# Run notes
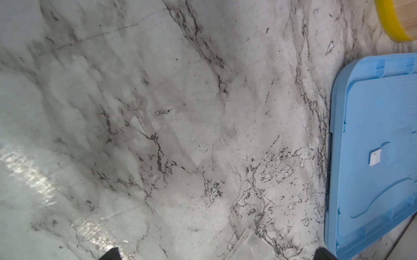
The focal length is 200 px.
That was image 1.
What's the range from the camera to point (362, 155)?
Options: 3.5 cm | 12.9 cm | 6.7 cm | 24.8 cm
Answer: 24.8 cm
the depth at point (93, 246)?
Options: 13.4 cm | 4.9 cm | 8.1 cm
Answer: 13.4 cm
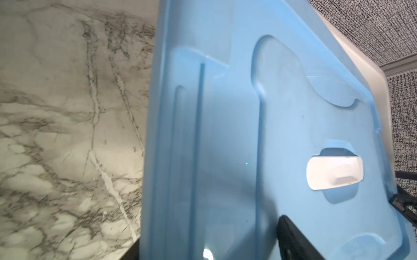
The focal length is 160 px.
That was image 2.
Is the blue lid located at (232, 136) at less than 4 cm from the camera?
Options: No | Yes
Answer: No
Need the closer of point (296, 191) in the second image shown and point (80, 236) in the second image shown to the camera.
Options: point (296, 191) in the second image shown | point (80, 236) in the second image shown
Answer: point (296, 191) in the second image shown
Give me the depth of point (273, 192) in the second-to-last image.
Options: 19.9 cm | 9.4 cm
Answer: 19.9 cm
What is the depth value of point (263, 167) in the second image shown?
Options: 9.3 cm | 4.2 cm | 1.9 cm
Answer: 9.3 cm
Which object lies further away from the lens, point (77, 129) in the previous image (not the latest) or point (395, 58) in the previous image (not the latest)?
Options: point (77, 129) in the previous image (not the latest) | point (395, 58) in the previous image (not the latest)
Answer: point (395, 58) in the previous image (not the latest)
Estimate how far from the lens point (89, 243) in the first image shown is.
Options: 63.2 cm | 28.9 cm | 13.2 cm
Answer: 13.2 cm
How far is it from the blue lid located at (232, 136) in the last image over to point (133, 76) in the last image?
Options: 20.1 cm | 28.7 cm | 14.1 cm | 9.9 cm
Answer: 20.1 cm
